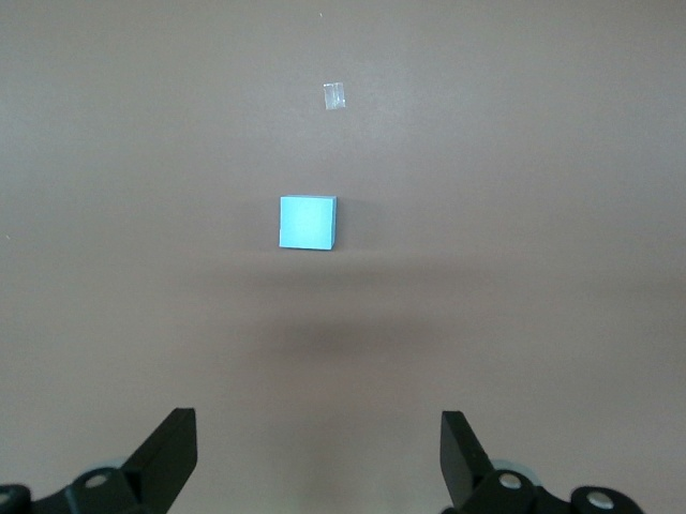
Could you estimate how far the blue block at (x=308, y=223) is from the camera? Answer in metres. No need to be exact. Close to 0.49 metres.
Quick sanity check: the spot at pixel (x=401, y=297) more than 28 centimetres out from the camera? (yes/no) Yes.
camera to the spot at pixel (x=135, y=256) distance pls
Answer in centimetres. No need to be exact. About 55 centimetres from the camera.
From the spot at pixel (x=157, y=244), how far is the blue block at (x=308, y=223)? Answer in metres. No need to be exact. Estimated: 0.21 metres.
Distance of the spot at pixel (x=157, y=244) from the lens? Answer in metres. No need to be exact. 0.55 metres or so.
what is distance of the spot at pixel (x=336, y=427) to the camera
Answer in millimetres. The spot at pixel (x=336, y=427) sits about 597 millimetres away.
